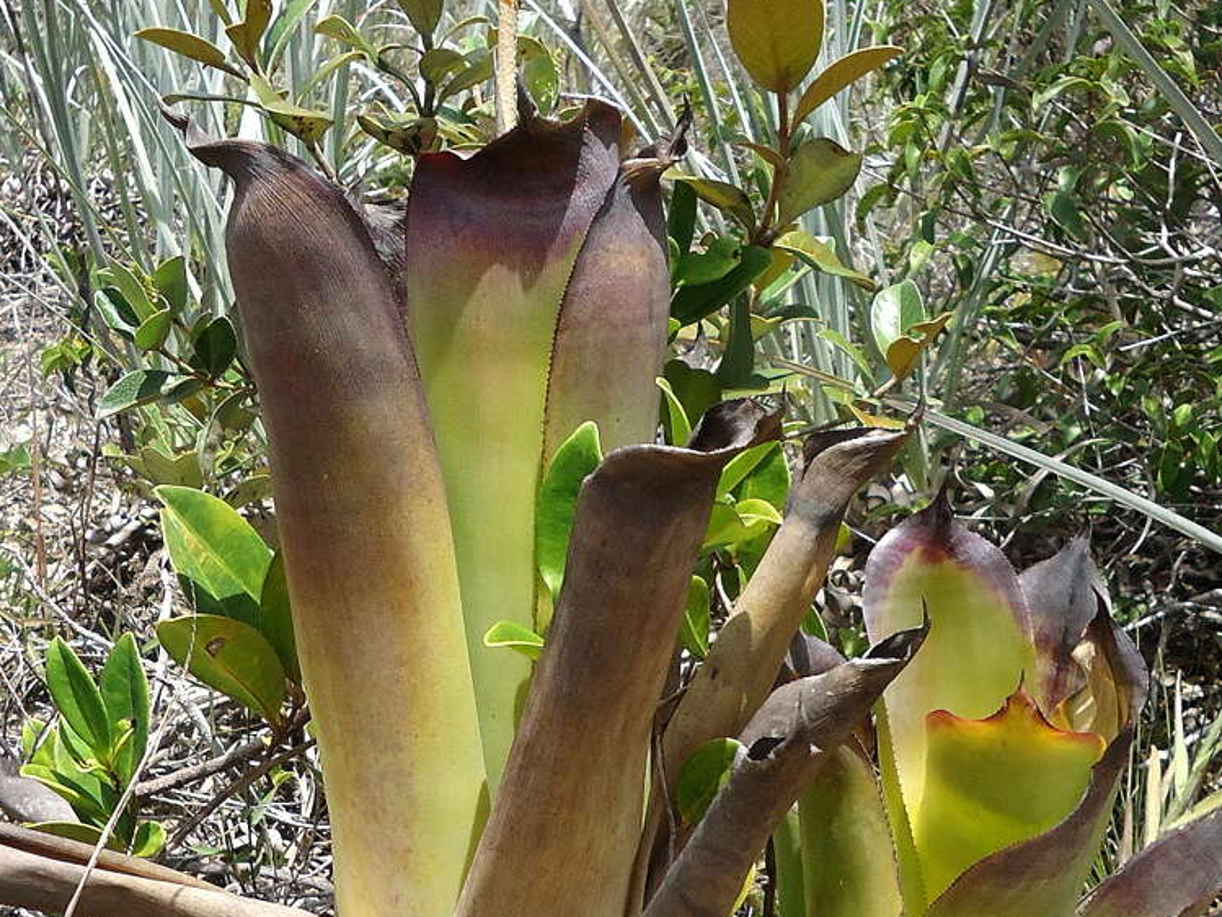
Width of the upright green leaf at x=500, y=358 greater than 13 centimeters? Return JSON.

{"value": false}

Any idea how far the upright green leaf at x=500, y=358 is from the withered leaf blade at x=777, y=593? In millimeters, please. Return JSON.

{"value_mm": 185}

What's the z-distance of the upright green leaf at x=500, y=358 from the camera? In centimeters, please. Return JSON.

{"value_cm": 102.6}

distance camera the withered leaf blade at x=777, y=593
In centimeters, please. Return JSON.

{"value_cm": 99.4}

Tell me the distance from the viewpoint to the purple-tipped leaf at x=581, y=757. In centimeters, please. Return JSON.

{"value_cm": 93.8}

